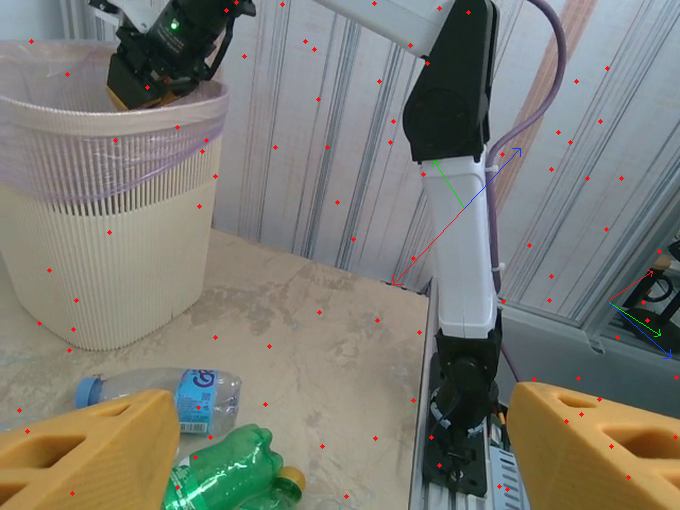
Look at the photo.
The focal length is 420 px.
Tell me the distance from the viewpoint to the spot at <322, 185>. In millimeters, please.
I'd say 768 mm.
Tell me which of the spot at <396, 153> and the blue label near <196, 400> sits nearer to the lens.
The blue label near <196, 400> is the nearer one.
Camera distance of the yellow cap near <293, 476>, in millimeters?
Depth: 392 mm.
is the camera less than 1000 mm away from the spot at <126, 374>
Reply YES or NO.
YES.
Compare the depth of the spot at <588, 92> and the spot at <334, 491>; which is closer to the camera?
The spot at <334, 491> is closer to the camera.
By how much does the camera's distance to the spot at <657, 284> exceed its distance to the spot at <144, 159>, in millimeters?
The spot at <657, 284> is farther by 445 mm.
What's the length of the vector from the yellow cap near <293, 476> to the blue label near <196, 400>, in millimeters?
Roughly 122 mm in a straight line.
